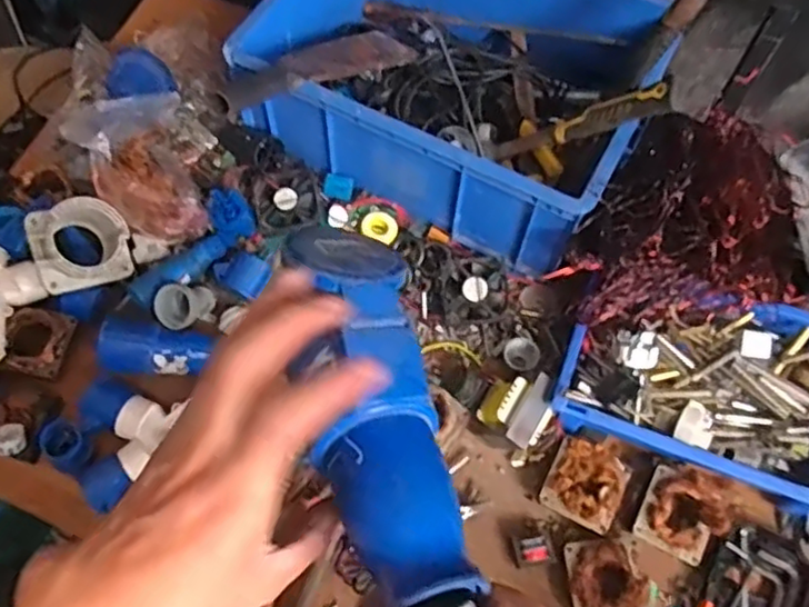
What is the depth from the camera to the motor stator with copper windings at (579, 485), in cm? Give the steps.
Opposite edges: (609, 438), (572, 521)
Real size across the view: about 10.0 cm
Apparent size = sqrt((609 - 572)^2 + (521 - 438)^2) = 91 px
Focal length: about 710 px
Distance from the camera = focal length * real size / apparent size = 710 * 10.0 / 91 = 78.0 cm
